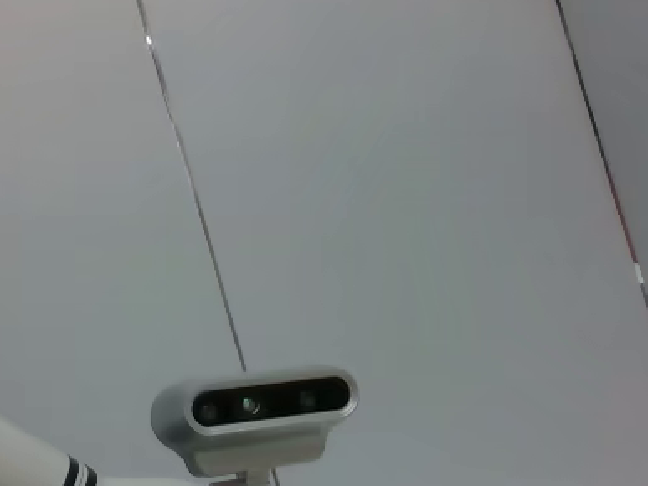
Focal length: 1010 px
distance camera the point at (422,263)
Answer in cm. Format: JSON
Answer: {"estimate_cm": 97.0}
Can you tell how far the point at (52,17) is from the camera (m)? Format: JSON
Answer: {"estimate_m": 0.924}
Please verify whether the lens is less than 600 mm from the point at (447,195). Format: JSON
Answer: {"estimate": false}
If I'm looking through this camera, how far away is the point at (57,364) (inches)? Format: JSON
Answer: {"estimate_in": 34.6}
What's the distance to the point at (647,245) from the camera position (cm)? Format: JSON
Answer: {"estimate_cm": 99.3}
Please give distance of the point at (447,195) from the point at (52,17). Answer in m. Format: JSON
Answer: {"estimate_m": 0.400}
